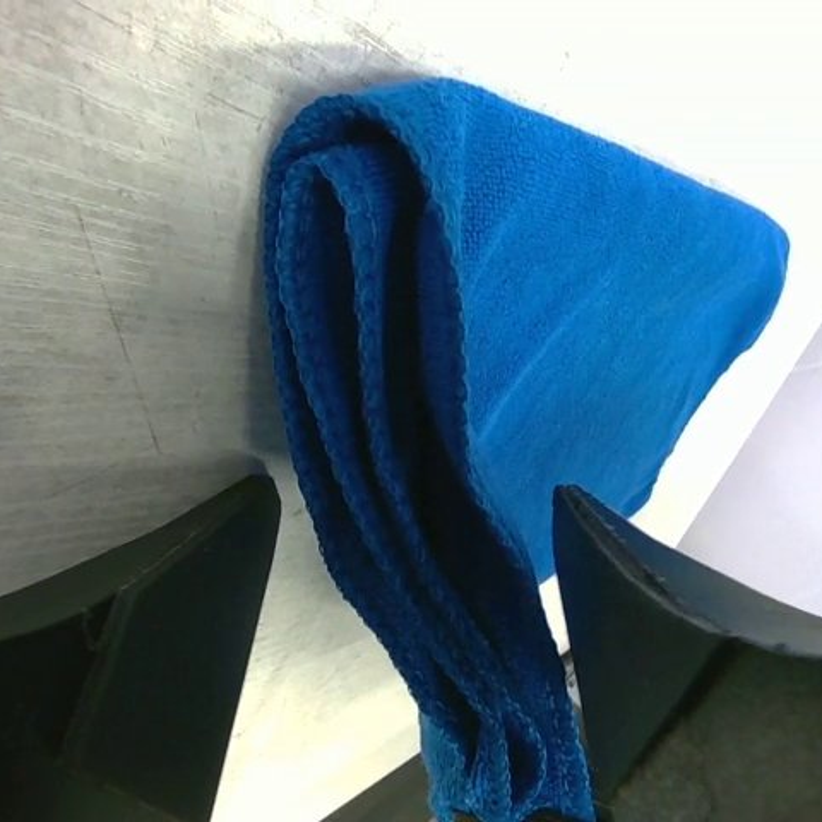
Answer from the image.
(1) The blue towel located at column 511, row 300 within 10cm of the fingers' ends?
Solution: yes
